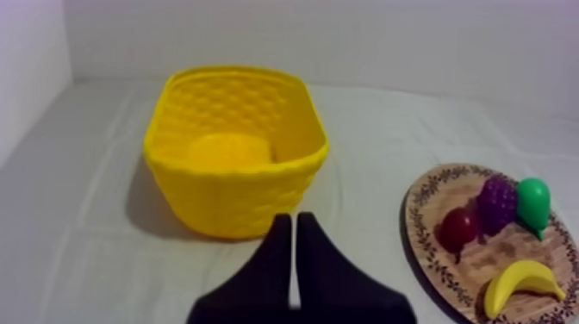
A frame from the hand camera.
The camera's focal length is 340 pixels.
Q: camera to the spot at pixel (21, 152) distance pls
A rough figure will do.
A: Roughly 0.44 m.
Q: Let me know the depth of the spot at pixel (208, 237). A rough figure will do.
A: Roughly 0.37 m.
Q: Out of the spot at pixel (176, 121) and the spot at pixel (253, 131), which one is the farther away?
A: The spot at pixel (253, 131).
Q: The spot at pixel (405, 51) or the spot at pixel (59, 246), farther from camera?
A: The spot at pixel (405, 51).
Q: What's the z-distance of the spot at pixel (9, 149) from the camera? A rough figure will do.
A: Roughly 0.43 m.
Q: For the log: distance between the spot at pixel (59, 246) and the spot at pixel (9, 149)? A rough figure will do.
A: Roughly 0.26 m.
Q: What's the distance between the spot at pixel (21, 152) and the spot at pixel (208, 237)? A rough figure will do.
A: Roughly 0.39 m.
